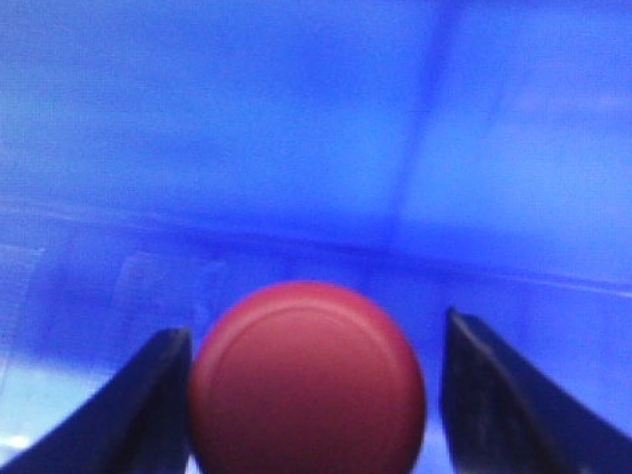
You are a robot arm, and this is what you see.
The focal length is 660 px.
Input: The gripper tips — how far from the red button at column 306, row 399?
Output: 1.4 centimetres.
